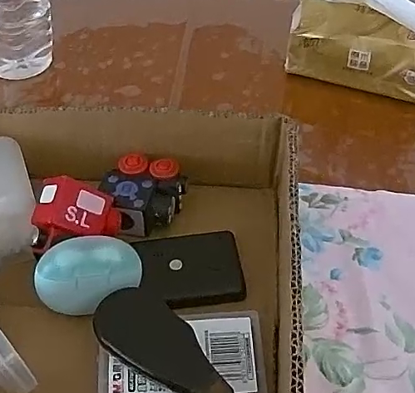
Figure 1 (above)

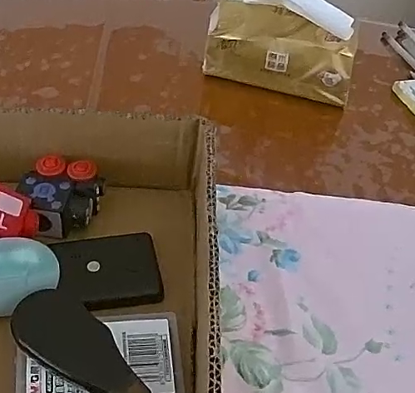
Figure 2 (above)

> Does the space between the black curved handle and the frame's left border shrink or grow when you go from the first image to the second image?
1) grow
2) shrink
2
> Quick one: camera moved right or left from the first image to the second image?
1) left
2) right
2
